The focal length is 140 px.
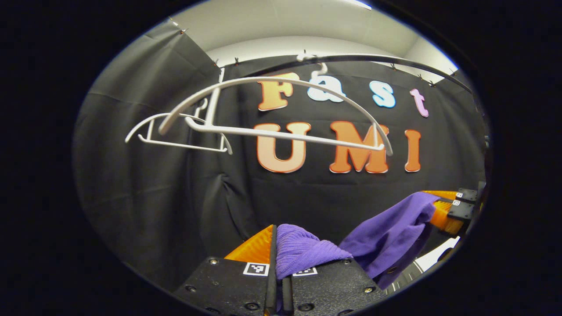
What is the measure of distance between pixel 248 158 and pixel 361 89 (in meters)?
0.90

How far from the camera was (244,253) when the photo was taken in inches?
3.11

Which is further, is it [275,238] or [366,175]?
[366,175]

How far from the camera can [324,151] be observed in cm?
73.1

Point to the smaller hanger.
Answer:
(175, 133)

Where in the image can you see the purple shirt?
(387, 237)

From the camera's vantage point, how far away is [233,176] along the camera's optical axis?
0.87 m

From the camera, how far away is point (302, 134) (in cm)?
72.9

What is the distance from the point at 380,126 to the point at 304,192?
656mm

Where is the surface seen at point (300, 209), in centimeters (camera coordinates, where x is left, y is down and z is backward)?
(-11.4, 32.8, -76.1)

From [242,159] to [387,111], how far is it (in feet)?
3.39

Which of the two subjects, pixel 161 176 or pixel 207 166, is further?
pixel 207 166

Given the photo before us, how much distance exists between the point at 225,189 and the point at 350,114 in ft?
3.06

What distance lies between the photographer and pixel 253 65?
0.81 metres

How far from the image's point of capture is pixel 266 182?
32.06 inches

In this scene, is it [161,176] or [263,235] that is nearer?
[263,235]

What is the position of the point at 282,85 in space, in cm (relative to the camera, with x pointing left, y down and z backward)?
(-1.6, -52.8, -76.6)

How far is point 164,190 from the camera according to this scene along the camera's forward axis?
430mm

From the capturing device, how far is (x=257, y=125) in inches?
31.82

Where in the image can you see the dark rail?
[395, 61]
